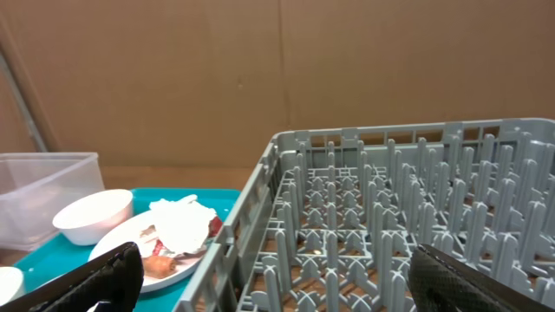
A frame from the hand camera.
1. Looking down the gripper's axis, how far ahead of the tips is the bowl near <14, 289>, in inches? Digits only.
6.2
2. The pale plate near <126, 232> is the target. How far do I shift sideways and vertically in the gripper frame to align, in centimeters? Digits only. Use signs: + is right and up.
[-24.6, -23.5]
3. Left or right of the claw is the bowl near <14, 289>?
left
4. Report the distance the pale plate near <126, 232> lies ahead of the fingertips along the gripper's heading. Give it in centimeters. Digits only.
29.0
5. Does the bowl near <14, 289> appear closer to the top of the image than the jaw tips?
no
